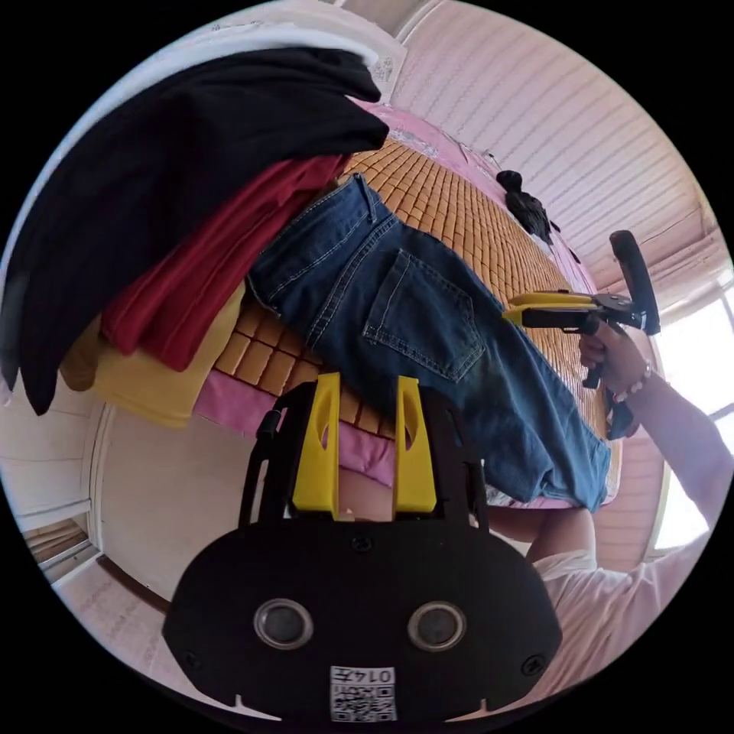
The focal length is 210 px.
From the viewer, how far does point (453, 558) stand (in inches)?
1.60

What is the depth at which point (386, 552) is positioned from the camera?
0.04 m

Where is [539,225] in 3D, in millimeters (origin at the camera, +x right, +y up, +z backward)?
(877, 776, -741)

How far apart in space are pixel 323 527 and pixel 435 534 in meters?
0.03

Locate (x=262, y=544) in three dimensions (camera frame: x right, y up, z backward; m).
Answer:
(-0.029, -0.046, -0.042)

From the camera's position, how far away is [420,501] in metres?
0.06

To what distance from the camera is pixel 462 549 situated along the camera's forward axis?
0.140ft

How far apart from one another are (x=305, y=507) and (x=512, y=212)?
1310mm

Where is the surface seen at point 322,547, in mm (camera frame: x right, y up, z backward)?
(-13, -44, -44)

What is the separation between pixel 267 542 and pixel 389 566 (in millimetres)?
33

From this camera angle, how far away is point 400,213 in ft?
1.27

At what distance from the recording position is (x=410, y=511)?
6.1 cm

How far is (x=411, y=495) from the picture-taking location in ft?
0.21

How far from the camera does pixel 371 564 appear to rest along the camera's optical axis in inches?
1.58

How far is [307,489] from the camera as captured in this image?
6.4 centimetres
